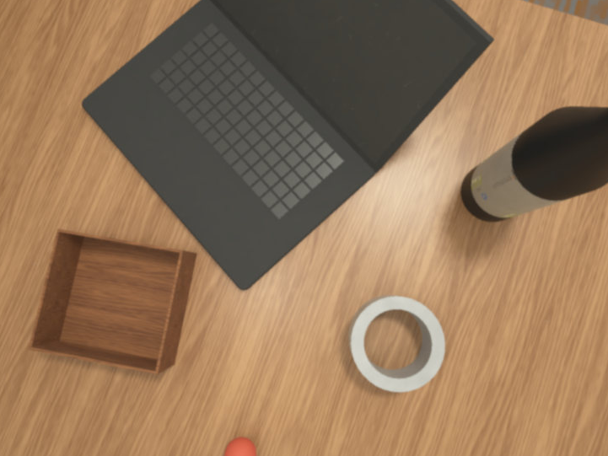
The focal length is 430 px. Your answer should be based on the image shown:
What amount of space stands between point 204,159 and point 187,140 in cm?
3.5

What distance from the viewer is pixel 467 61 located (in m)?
0.397

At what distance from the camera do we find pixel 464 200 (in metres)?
0.544

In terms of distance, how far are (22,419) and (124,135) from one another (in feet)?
1.252

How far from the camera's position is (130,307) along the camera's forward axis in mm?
550

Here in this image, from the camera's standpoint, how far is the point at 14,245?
570 millimetres

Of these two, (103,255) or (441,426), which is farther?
(103,255)

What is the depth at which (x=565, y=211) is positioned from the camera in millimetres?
544

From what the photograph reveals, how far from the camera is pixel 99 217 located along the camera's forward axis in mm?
569

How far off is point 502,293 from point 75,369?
0.542 meters

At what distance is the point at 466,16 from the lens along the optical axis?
38.0cm

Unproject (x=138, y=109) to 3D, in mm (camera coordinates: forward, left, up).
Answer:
(572, 220, 159)

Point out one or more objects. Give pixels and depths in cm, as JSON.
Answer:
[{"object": "bin", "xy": [113, 302], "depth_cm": 55.2}, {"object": "ball", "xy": [240, 454], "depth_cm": 49.2}, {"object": "laptop", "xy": [282, 99], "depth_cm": 56.4}]

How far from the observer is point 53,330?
1.748 ft

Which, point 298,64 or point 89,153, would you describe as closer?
point 298,64

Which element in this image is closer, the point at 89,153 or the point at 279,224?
the point at 279,224

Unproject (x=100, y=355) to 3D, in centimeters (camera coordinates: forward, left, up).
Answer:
(51.4, 24.1, -15.1)

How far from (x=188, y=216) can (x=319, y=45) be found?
0.864 ft
